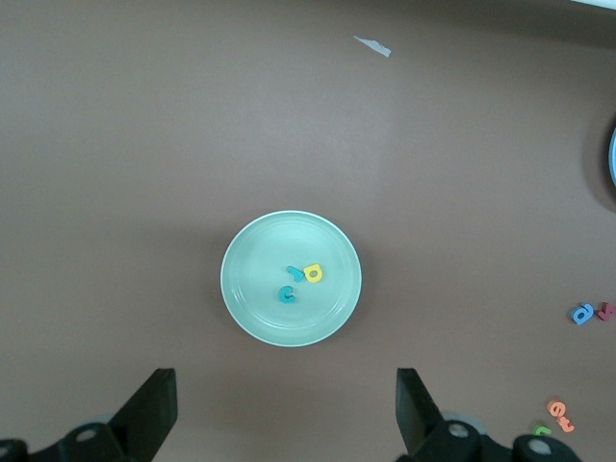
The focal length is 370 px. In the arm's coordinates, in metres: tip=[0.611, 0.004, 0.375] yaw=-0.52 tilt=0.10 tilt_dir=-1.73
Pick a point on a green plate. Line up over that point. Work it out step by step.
Green plate: pixel (283, 240)
Going straight down, the gripper lands at: (294, 232)
Error right in the image ≈ -0.017 m
Error up in the image ≈ -0.011 m
Image right, in the arm's axes = (cos(yaw), sin(yaw)) = (cos(-0.52), sin(-0.52)) = (0.868, -0.497)
Image up, in the arm's axes = (-sin(yaw), cos(yaw)) = (0.497, 0.868)
Move = error right × image right + error up × image up = -0.017 × (0.868, -0.497) + (-0.011) × (0.497, 0.868) = (-0.020, -0.001) m
Goal = tip + move = (0.611, 0.004) + (-0.020, -0.001) = (0.591, 0.003) m
Length of the move = √((-0.020)² + (-0.001)²) = 0.02002 m
Lined up to begin with (within 0.02 m)? 0.02002 ≥ 0.02, so no
